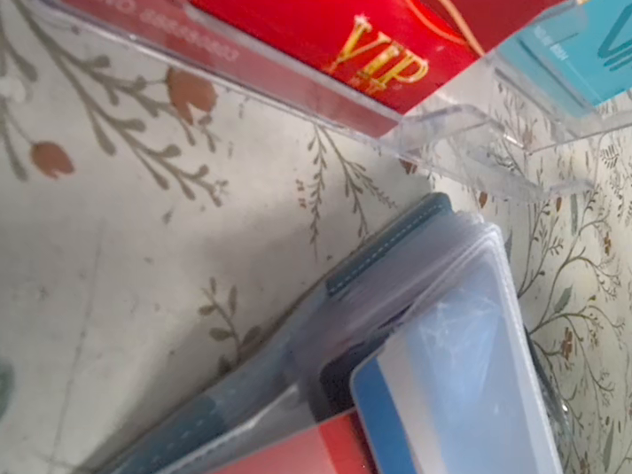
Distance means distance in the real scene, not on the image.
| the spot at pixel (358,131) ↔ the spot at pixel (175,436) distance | 0.08 metres. |
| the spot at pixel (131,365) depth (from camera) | 0.11 metres. |
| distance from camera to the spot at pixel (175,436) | 0.11 metres. |
